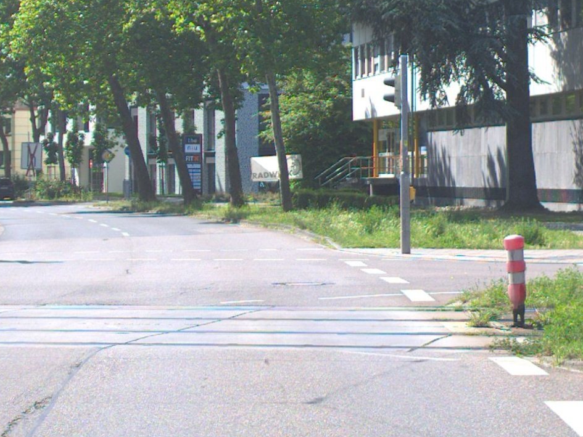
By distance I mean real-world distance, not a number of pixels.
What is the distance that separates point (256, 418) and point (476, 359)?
4.31 m

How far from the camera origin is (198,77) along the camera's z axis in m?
77.5

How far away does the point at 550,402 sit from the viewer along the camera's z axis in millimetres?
12968

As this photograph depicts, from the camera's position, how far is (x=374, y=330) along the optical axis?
1958 centimetres

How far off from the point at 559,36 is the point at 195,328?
3980 centimetres

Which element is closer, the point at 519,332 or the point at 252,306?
the point at 519,332

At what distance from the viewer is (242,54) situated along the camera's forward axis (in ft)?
216

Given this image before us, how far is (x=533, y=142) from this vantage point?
203ft

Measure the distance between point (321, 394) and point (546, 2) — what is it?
4650 centimetres

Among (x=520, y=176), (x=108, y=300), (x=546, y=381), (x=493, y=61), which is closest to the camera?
(x=546, y=381)

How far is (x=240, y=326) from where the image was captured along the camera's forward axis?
1998 centimetres

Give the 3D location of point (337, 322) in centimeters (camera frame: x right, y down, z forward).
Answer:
(45, 100, 2041)

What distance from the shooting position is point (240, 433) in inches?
458

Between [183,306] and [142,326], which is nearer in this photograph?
[142,326]

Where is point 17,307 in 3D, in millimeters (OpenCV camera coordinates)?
(-2980, 963, 23022)

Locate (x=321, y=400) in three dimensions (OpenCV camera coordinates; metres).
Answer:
(0.18, 1.12, 13.09)

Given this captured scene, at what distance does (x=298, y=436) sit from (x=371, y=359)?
15.2ft

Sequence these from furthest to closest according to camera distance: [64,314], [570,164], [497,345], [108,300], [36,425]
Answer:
[570,164] → [108,300] → [64,314] → [497,345] → [36,425]

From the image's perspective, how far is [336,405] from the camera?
13.0 m

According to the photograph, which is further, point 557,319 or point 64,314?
point 64,314

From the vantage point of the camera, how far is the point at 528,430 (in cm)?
1167

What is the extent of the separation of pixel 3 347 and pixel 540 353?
14.9 ft

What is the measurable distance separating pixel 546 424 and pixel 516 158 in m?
63.7
